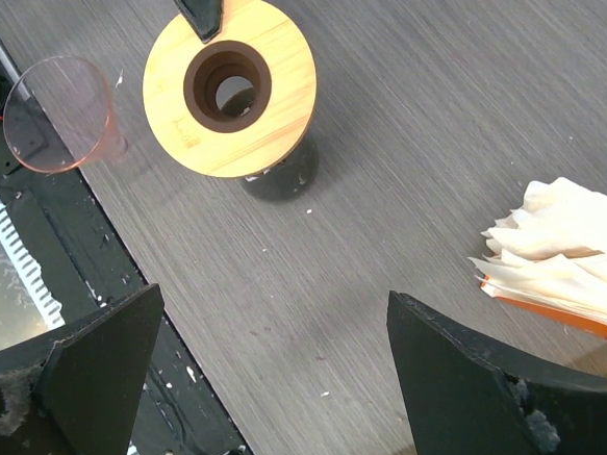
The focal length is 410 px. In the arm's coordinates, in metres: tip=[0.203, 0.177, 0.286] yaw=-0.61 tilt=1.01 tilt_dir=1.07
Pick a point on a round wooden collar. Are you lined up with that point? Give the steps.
Round wooden collar: at (260, 47)
Spot straight below the gripper: (323, 299)
Gap right in the image: about -0.027 m
Gap up in the image: about 0.164 m
Image right, in the arm's axes = (cos(yaw), sin(yaw)) = (cos(-0.61), sin(-0.61)) = (0.820, -0.573)
Image up, in the arm's axes = (-sin(yaw), cos(yaw)) = (0.573, 0.820)
Move = gap right * image right + gap up * image up = -0.027 * (0.820, -0.573) + 0.164 * (0.573, 0.820) = (0.072, 0.150) m
Target = tip + move = (0.203, 0.177) + (0.072, 0.150) = (0.275, 0.327) m
Length of the move = sqrt(0.072^2 + 0.150^2) = 0.166 m
Lined up (within 0.02 m)? 0.166 >= 0.02, so no
